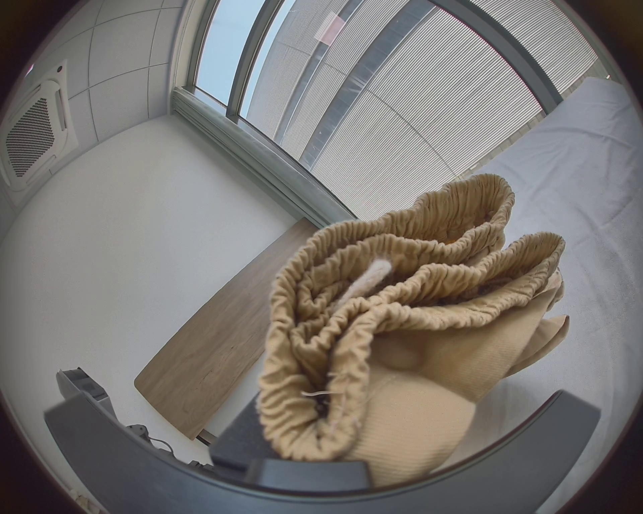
> Looking at this photo, is the spot at pixel column 370, row 105 or the spot at pixel column 343, row 141 farther from where the picture was taken?
the spot at pixel column 343, row 141
> Looking at this photo, is the spot at pixel column 264, row 289 or the spot at pixel column 223, row 164 farther from where the picture was taken?
the spot at pixel column 223, row 164
> Looking at this photo, is the spot at pixel column 184, row 153 or the spot at pixel column 197, row 252 farther from where the picture was taken?
the spot at pixel column 184, row 153
> The spot at pixel column 356, row 149 is how far from the camera?
94.9 centimeters
